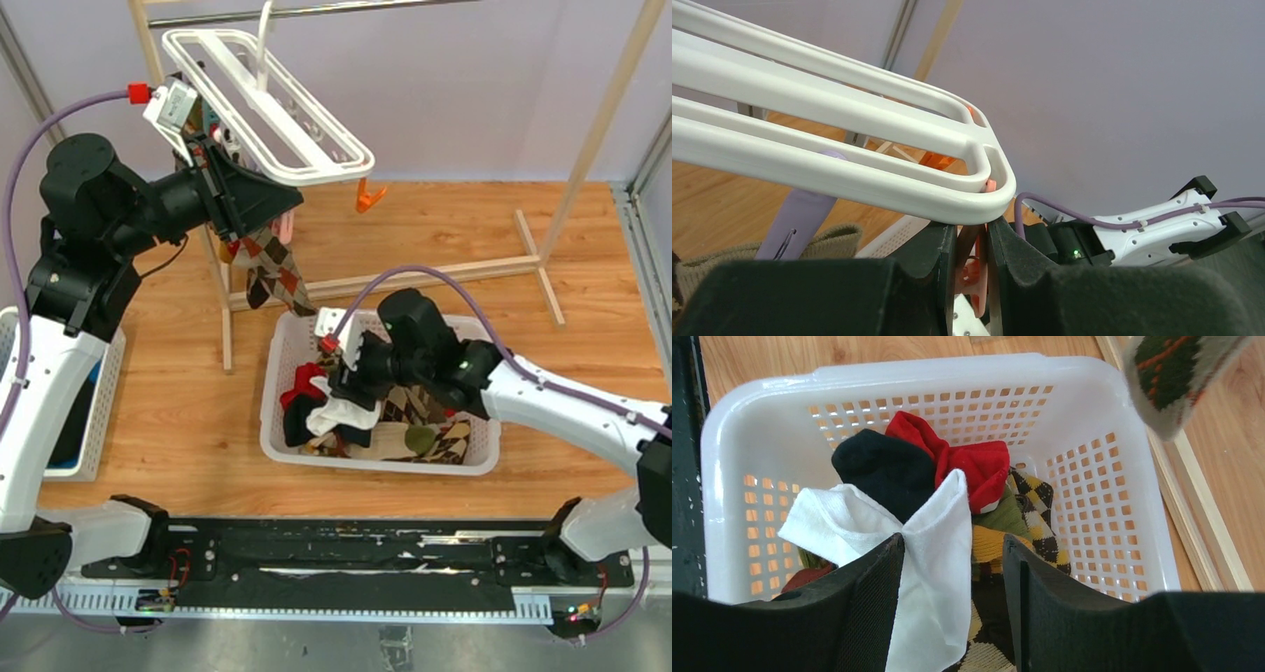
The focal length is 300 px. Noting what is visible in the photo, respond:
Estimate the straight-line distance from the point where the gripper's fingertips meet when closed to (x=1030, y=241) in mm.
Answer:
180

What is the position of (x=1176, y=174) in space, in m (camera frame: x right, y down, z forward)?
(0.500, 0.009, 0.737)

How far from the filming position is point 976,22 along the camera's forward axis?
30.89 inches

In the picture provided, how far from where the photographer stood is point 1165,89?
664 mm

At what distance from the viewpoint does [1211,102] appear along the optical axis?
2.093 feet

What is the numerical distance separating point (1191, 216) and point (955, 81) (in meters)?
0.68

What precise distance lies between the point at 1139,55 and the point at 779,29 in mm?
743

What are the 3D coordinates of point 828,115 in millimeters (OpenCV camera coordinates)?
(-62, -24, 128)

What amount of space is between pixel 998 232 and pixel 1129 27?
0.71m

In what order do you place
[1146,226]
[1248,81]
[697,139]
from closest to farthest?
[697,139]
[1146,226]
[1248,81]

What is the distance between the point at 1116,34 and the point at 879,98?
26.81 inches

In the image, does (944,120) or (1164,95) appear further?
(1164,95)

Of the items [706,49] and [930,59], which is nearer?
[706,49]

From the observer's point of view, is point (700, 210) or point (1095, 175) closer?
point (700, 210)

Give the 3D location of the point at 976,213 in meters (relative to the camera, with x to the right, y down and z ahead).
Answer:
(0.001, 0.015, 0.106)

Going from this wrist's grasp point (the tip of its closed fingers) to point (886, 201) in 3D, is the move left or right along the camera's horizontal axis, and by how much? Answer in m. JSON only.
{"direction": "left", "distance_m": 0.028}

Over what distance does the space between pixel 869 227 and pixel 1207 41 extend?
0.78m

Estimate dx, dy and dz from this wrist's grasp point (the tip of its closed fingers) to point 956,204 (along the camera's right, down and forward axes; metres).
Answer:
(-0.005, -0.007, -0.047)

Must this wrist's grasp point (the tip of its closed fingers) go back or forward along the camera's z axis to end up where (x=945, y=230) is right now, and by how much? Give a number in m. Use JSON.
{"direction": "back", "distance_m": 0.045}

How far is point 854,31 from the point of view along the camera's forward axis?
2.442 feet

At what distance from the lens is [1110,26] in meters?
0.66

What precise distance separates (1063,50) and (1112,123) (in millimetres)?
219

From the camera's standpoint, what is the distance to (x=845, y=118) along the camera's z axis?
130 mm

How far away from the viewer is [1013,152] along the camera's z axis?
3.008 ft

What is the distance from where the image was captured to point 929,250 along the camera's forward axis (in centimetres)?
8.7

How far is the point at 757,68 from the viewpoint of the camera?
120 millimetres

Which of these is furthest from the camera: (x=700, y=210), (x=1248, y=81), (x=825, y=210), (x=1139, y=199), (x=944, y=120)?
(x=1139, y=199)
